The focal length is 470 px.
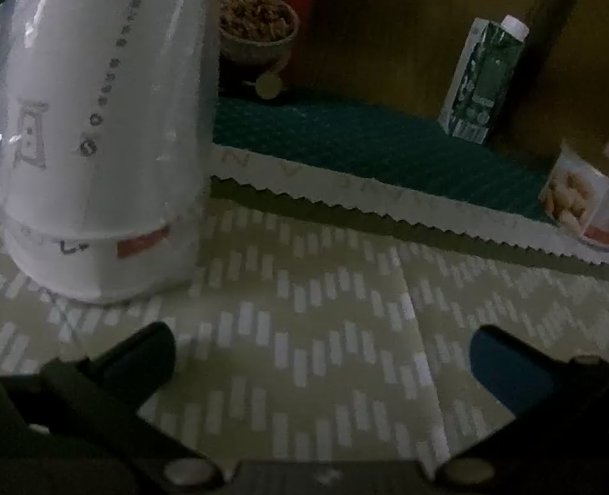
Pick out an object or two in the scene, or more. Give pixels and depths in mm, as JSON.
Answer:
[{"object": "teal mat", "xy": [368, 137], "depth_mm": 344}, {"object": "patterned tablecloth", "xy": [317, 291], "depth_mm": 192}, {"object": "small round tin", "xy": [594, 195], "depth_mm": 285}, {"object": "green carton", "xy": [486, 75], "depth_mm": 389}]

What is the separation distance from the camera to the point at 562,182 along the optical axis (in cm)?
30.5

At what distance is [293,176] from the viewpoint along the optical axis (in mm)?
261

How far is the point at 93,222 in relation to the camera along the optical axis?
5.46 inches

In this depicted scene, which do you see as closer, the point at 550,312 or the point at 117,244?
the point at 117,244

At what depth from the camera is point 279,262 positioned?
0.20 meters

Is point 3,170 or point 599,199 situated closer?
point 3,170

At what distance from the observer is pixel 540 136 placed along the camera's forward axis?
477 mm

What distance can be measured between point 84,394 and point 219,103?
273 mm

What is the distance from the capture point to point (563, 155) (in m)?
0.31

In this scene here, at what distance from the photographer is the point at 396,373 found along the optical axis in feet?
0.55

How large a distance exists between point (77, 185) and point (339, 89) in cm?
36.6

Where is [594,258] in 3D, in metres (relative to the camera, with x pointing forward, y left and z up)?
(0.282, -0.199, -0.010)

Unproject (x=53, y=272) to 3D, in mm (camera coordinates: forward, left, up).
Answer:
(148, 87, -10)

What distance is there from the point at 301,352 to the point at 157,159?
0.08 metres

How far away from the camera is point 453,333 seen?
192 millimetres

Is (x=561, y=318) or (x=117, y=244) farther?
(x=561, y=318)

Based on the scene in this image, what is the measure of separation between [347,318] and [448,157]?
0.734 ft
